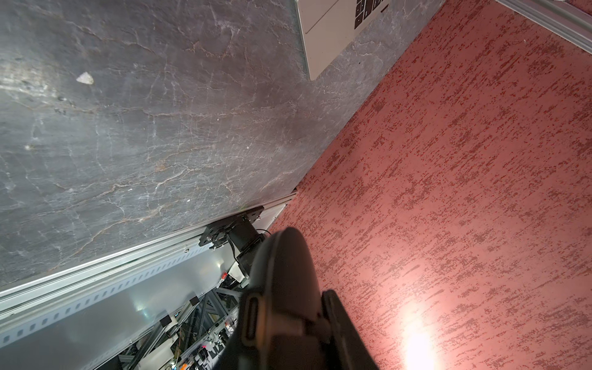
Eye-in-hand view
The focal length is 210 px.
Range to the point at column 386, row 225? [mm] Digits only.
676
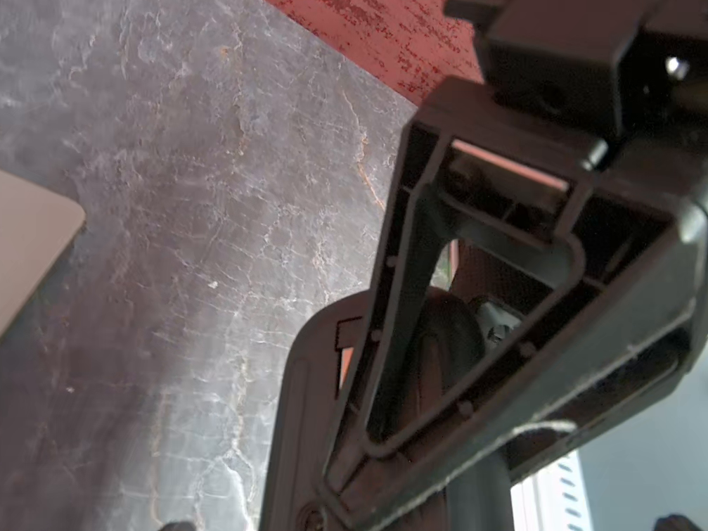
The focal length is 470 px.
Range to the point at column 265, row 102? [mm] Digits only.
457
